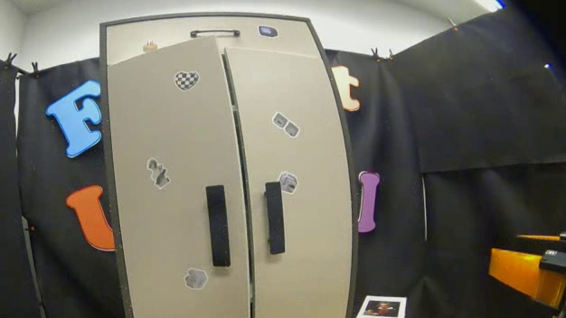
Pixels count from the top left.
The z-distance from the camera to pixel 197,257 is 17.8 in.
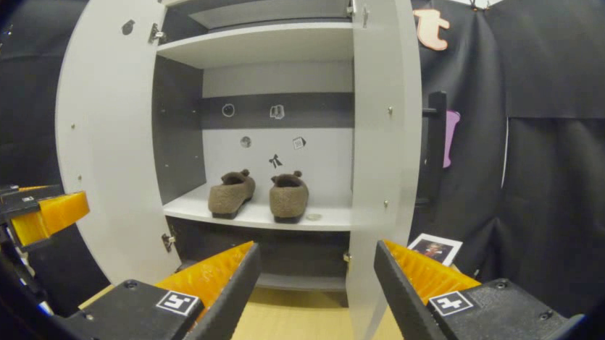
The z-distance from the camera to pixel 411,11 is 5.3 in.
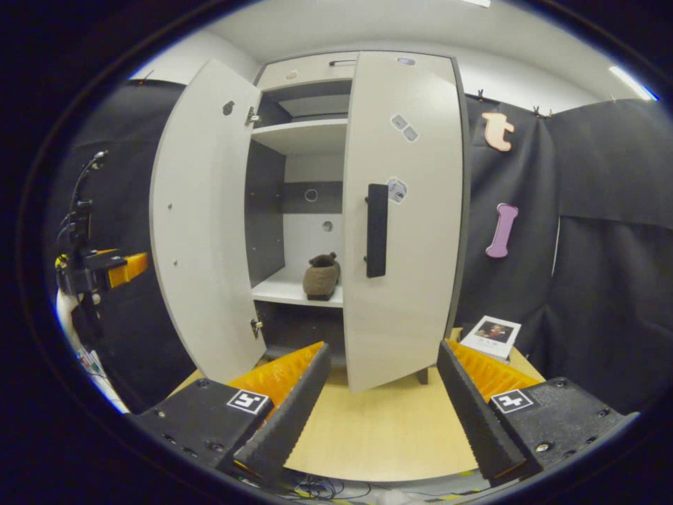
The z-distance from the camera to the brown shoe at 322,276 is 19.5 in.
